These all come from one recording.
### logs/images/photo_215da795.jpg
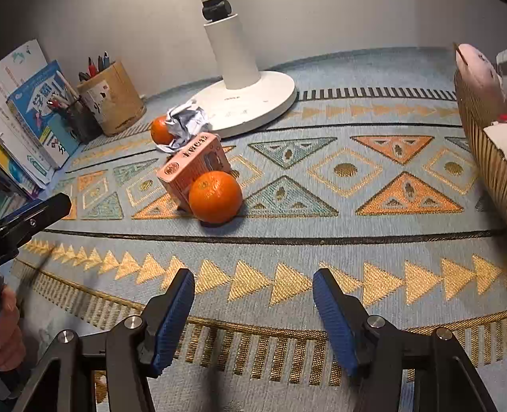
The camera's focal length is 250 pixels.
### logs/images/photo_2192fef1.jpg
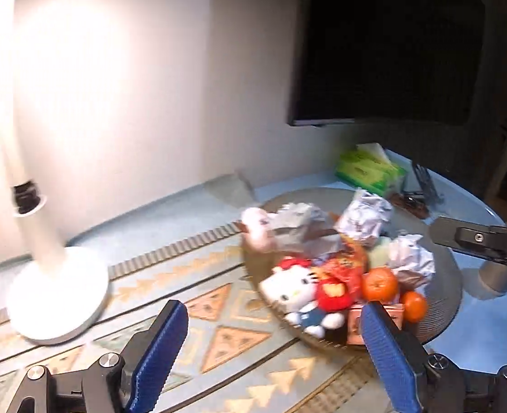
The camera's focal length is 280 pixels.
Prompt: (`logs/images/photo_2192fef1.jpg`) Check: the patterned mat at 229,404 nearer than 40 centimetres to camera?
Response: Yep

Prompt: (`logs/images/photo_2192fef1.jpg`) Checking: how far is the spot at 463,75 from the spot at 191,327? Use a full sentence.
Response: The segment joining the spot at 463,75 and the spot at 191,327 has a length of 99.6 centimetres.

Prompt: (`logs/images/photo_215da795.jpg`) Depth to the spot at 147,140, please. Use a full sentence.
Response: From the lens, the spot at 147,140 is about 32.4 centimetres away.

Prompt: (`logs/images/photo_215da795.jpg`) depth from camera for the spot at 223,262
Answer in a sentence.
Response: The distance between the camera and the spot at 223,262 comes out to 16.3 centimetres.

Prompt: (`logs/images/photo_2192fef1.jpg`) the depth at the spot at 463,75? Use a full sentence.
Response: Along the camera's viewing axis, the spot at 463,75 is 63.7 centimetres out.

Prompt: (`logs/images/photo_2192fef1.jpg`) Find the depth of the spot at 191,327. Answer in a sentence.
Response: The distance between the camera and the spot at 191,327 comes out to 28.2 centimetres.

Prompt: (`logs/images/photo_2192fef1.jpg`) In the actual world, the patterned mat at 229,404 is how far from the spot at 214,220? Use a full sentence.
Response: A string stretched from the patterned mat at 229,404 to the spot at 214,220 would measure 29.3 centimetres.

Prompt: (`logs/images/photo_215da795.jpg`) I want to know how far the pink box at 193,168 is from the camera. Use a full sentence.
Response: The z-distance from the camera to the pink box at 193,168 is 18.5 centimetres.

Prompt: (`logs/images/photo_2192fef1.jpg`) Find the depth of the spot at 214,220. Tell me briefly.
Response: The spot at 214,220 is at a depth of 45.3 centimetres.

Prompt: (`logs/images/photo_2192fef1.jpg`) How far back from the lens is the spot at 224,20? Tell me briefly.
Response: The spot at 224,20 is at a depth of 35.0 centimetres.

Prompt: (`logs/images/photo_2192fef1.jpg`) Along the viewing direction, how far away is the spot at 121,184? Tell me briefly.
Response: The spot at 121,184 is at a depth of 39.1 centimetres.

